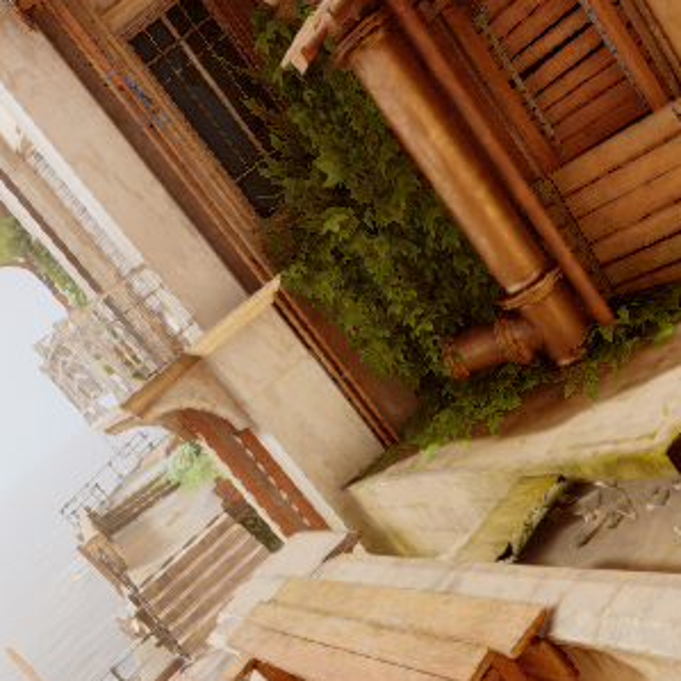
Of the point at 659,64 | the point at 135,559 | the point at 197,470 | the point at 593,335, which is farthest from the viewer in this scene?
the point at 197,470

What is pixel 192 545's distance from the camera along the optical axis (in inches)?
625

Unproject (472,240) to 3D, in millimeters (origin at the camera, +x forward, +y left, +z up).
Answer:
(7309, -1276, 921)

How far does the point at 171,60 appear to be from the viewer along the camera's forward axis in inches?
354

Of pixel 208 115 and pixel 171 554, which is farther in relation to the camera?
pixel 171 554

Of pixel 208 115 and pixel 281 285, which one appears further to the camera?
pixel 208 115

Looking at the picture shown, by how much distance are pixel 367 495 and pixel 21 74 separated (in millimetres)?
5956

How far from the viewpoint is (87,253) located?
1054cm

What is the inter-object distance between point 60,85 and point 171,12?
1653 mm

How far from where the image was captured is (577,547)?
492 cm

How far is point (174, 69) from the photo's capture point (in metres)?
8.98

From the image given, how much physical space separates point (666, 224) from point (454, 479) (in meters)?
3.04

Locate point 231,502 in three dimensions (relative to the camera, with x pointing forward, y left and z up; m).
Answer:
(16.46, 2.54, -3.81)

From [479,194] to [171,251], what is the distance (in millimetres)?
3537

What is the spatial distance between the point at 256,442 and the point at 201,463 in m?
14.1

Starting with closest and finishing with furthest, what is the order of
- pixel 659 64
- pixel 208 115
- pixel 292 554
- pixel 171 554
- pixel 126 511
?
pixel 292 554 → pixel 659 64 → pixel 208 115 → pixel 171 554 → pixel 126 511

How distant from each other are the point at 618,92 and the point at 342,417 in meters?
4.39

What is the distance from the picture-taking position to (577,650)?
103 inches

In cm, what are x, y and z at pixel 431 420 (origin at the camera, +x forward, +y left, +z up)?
(853, -106, -98)

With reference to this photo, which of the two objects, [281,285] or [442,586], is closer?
[442,586]

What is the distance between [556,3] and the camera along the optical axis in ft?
22.3

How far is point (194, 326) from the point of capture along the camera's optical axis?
868cm

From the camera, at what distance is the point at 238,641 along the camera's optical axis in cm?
424
